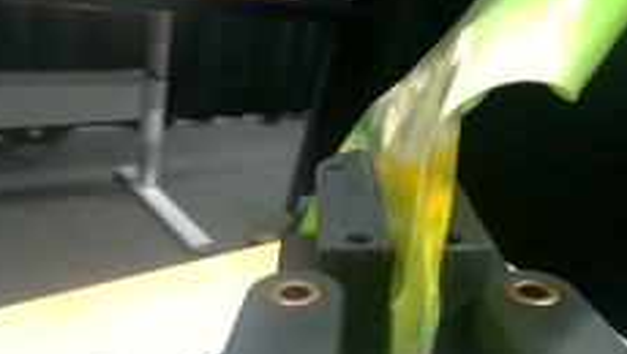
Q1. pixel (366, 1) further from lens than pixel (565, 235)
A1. Yes

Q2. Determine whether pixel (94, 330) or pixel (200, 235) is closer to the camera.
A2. Pixel (94, 330)

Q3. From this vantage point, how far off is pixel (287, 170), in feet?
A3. 7.4ft

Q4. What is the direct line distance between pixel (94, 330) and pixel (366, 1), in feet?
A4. 3.8ft

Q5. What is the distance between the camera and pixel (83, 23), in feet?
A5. 6.3ft

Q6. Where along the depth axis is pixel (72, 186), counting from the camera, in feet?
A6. 6.0ft

